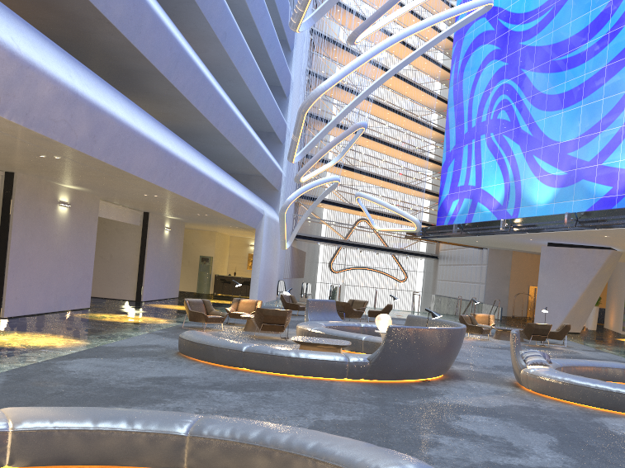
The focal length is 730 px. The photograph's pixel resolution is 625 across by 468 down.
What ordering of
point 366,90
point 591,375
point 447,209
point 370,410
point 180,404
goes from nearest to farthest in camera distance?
1. point 180,404
2. point 370,410
3. point 591,375
4. point 366,90
5. point 447,209

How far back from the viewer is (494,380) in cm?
1372

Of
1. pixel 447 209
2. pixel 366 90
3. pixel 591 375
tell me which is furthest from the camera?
pixel 447 209

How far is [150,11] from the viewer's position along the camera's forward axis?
1515 cm

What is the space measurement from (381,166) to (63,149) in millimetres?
41945

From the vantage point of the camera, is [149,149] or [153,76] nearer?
[149,149]

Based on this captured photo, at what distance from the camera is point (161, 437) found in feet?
19.5

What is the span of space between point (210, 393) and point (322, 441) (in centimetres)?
435

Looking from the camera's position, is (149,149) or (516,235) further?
(516,235)

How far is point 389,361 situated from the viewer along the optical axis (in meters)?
12.0

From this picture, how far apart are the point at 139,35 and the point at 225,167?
23.6m

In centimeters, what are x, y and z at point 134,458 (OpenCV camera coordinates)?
(-144, 182, 593)

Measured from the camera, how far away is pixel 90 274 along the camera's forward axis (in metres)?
22.7

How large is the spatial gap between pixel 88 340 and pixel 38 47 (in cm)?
610

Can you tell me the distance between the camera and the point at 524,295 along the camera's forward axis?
4777cm

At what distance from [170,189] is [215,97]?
14.0ft

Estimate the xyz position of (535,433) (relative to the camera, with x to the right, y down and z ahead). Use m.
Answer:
(2.77, 2.48, 8.85)

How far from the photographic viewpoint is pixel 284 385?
1096 centimetres

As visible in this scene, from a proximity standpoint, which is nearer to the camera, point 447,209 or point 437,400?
point 437,400

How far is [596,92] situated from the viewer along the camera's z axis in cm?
2828

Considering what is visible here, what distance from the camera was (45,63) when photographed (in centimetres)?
1075

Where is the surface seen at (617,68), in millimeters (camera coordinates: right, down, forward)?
(11384, -6170, 27166)

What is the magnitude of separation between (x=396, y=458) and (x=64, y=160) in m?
11.0
